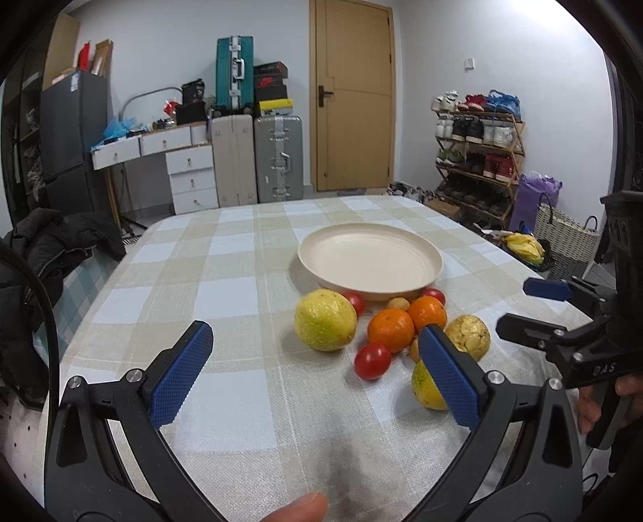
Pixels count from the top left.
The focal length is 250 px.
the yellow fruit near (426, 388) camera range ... 0.14 m
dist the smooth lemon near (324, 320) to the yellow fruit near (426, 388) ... 0.09 m
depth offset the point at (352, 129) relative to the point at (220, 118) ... 0.83 m
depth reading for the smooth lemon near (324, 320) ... 0.19 m
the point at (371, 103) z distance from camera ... 2.17 m
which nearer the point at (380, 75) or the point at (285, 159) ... the point at (285, 159)
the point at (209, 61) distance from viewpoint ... 1.49 m
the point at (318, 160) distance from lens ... 2.29 m
